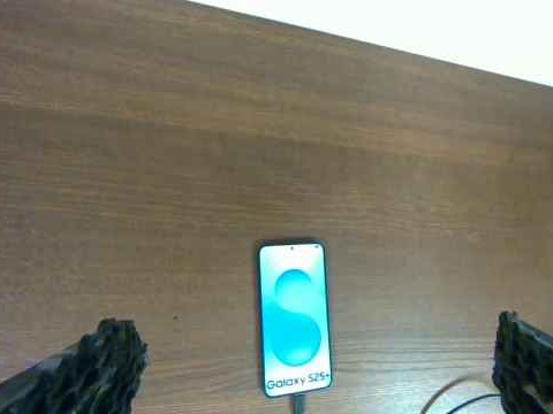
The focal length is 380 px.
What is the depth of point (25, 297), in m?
0.332
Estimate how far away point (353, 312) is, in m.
0.436
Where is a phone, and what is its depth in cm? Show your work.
Position in the image: (293, 283)
Opposite edges: (261, 321), (327, 318)
Apparent size = sqrt((327 - 261)^2 + (321 - 318)^2) = 66 px
Physical size: about 7.2 cm
Distance from the camera = focal length * physical size / apparent size = 380 * 7.2 / 66 = 41.5 cm
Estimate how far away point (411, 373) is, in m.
0.451
